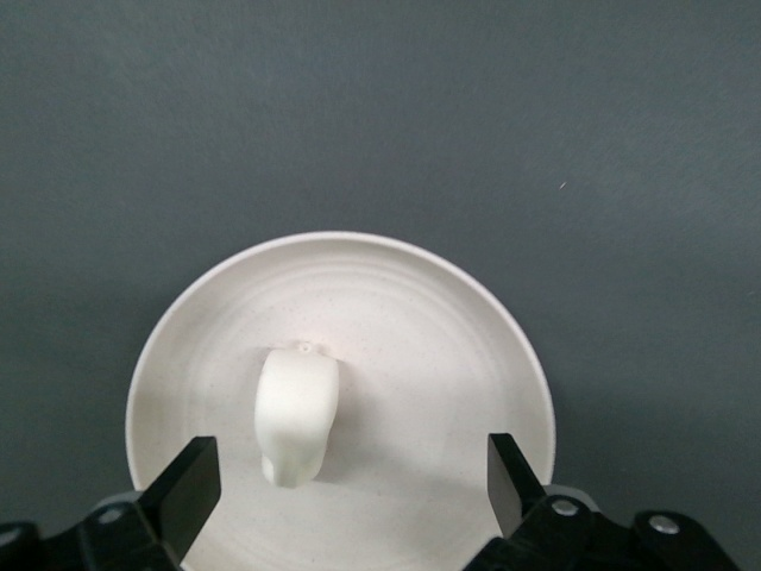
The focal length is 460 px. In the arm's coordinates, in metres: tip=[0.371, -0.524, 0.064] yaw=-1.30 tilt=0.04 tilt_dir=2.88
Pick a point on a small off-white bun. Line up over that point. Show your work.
Small off-white bun: at (299, 412)
Where the gripper would land: (366, 397)
Offset right in the image ≈ -0.029 m
Offset up in the image ≈ 0.003 m
Image right, in the arm's axes = (cos(yaw), sin(yaw)) = (cos(-1.30), sin(-1.30)) = (0.267, -0.964)
Image up, in the arm's axes = (-sin(yaw), cos(yaw)) = (0.964, 0.267)
Move = offset right × image right + offset up × image up = -0.029 × (0.267, -0.964) + 0.003 × (0.964, 0.267) = (-0.005, 0.029) m
Goal = tip + move = (0.371, -0.524) + (-0.005, 0.029) = (0.366, -0.495) m
Distance to move = √((-0.005)² + 0.029²) = 0.029 m
Lined up to begin with (within 0.02 m)? 0.029 ≥ 0.02, so no
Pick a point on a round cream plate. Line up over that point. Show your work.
Round cream plate: at (428, 345)
Where the gripper would land: (366, 397)
Offset right in the image ≈ 0.030 m
Offset up in the image ≈ 0.027 m
Image right, in the arm's axes = (cos(yaw), sin(yaw)) = (cos(-1.30), sin(-1.30)) = (0.267, -0.964)
Image up, in the arm's axes = (-sin(yaw), cos(yaw)) = (0.964, 0.267)
Move = offset right × image right + offset up × image up = 0.030 × (0.267, -0.964) + 0.027 × (0.964, 0.267) = (0.034, -0.022) m
Goal = tip + move = (0.371, -0.524) + (0.034, -0.022) = (0.405, -0.546) m
Distance to move = √(0.034² + (-0.022)²) = 0.040 m
Lined up to begin with (within 0.02 m)? 0.040 ≥ 0.02, so no
